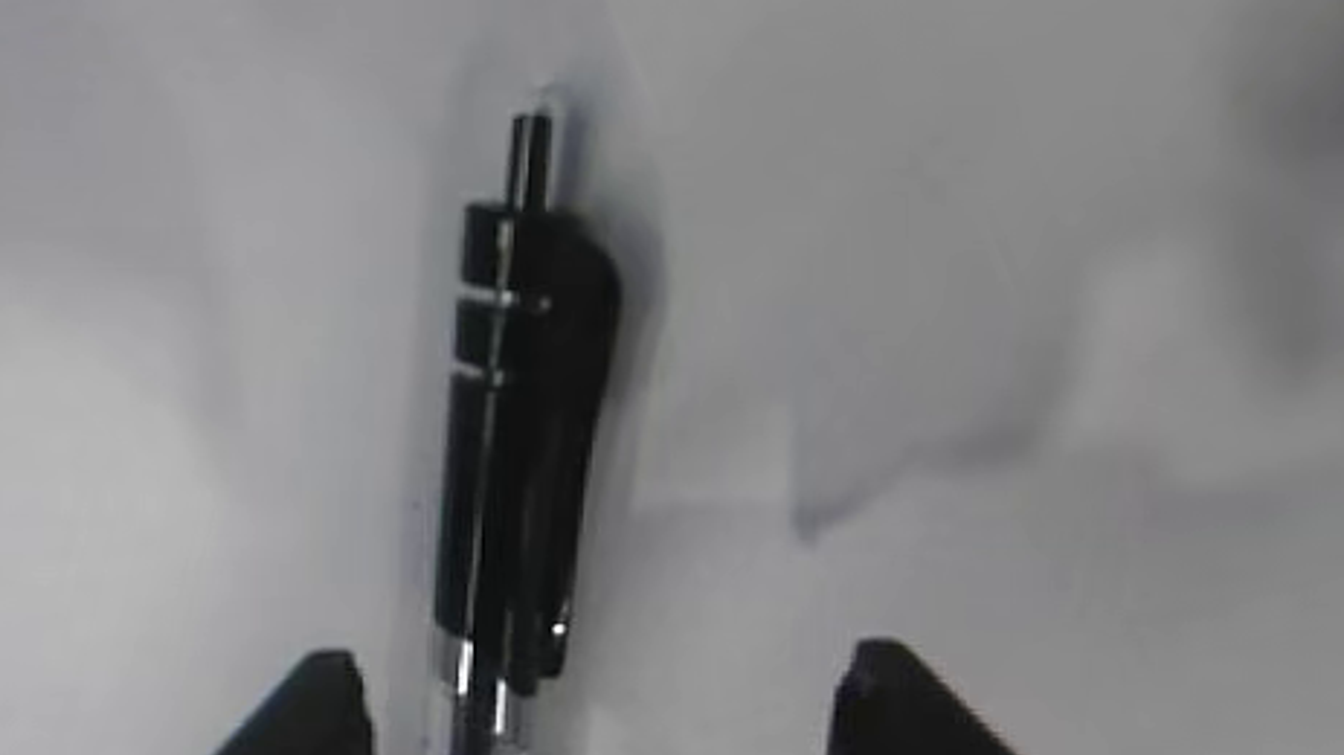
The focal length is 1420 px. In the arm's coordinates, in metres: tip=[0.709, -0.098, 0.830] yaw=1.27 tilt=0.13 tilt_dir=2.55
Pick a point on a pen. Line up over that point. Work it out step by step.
Pen: pixel (500, 474)
Where the gripper would land: (581, 575)
Gap right in the image ≈ -0.008 m
Gap up in the image ≈ 0.011 m
Image right, in the arm's axes = (cos(yaw), sin(yaw)) = (cos(1.27), sin(1.27)) = (0.296, 0.955)
Image up, in the arm's axes = (-sin(yaw), cos(yaw)) = (-0.955, 0.296)
Move = gap right × image right + gap up × image up = -0.008 × (0.296, 0.955) + 0.011 × (-0.955, 0.296) = (-0.013, -0.004) m
New position = tip + move = (0.709, -0.098) + (-0.013, -0.004) = (0.696, -0.102) m
Length of the move = √((-0.013)² + (-0.004)²) = 0.014 m
Lined up before the move (within 0.02 m)? 0.014 < 0.02, so yes
